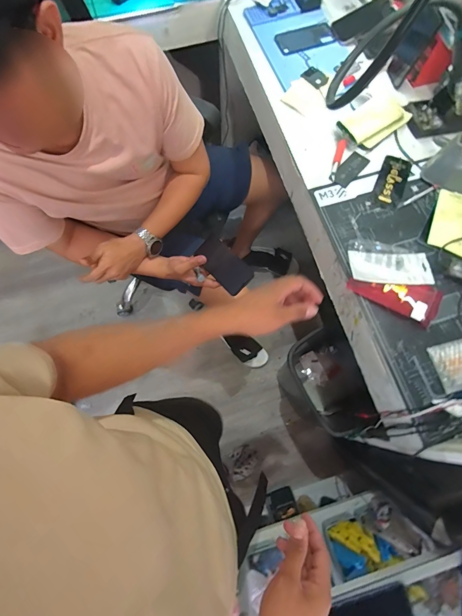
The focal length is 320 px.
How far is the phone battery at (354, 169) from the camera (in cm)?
79.2
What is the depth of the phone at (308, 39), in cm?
91.1
